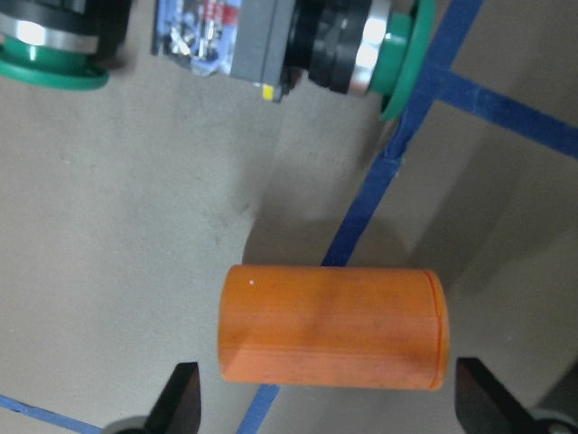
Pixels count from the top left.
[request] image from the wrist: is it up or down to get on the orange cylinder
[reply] Up
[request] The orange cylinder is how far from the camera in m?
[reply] 0.147 meters
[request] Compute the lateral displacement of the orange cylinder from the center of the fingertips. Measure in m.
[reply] 0.004 meters to the left
